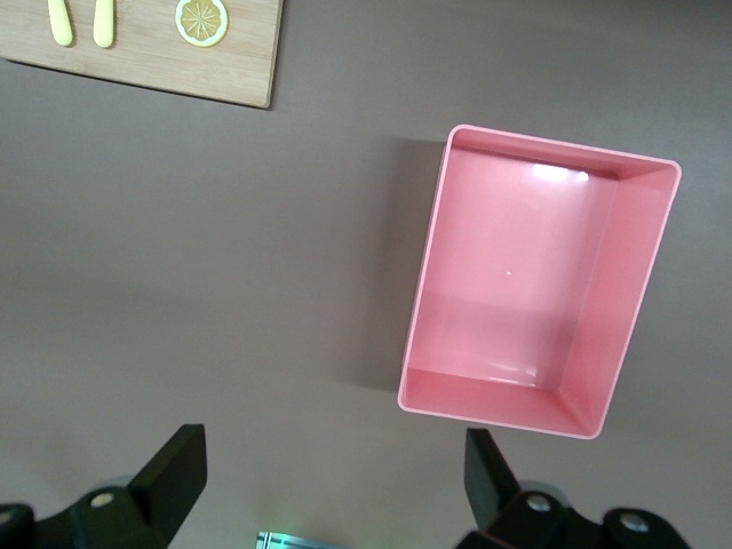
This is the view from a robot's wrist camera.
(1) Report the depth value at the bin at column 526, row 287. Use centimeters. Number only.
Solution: 57.6
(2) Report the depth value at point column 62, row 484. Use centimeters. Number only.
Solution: 66.0
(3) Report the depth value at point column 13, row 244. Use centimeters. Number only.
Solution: 58.2
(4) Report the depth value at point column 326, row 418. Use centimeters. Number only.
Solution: 62.7
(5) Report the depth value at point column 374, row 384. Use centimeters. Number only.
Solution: 61.4
